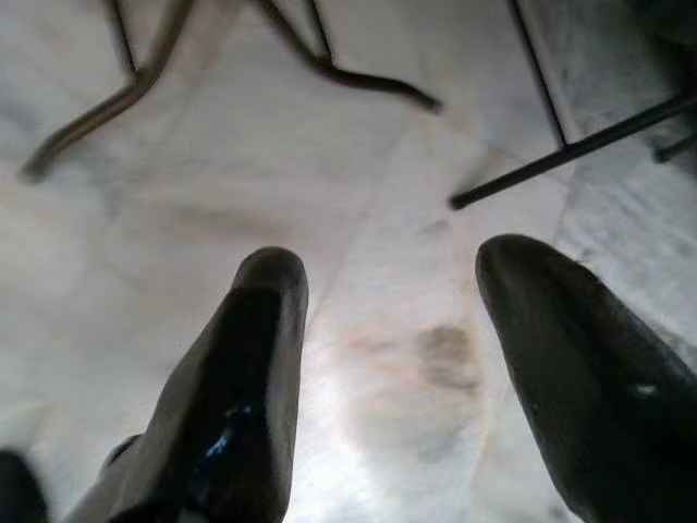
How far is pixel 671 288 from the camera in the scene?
0.762 m

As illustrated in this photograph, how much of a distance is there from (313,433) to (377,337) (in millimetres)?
163

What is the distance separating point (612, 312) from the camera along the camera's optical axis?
66mm

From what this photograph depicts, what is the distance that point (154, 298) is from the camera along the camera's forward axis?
61.8 centimetres

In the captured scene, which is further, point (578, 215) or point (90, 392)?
point (578, 215)

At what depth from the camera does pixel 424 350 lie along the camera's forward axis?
26.03 inches

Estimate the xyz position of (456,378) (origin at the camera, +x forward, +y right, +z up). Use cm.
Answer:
(66.2, 15.6, -18.3)

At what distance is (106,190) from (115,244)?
0.082 meters

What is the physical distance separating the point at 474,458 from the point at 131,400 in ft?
1.628

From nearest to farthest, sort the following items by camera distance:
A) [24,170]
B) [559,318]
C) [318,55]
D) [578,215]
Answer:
[559,318] → [318,55] → [24,170] → [578,215]

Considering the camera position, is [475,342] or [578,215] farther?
[578,215]

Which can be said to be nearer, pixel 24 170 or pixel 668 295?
pixel 24 170

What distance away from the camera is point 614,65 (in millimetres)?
823

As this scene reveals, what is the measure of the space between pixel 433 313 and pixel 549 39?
0.571 m

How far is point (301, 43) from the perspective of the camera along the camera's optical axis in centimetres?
47.7

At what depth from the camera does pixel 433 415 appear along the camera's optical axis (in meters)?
0.647

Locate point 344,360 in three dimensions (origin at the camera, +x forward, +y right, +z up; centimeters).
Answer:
(64.1, -1.3, -15.0)

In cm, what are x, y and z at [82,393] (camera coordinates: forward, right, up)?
(58.6, -36.8, -18.4)

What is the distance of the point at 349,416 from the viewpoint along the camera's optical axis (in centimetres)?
62.8

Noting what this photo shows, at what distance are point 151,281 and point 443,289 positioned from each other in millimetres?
433

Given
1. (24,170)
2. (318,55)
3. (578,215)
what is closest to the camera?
(318,55)

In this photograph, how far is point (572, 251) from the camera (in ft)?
2.415
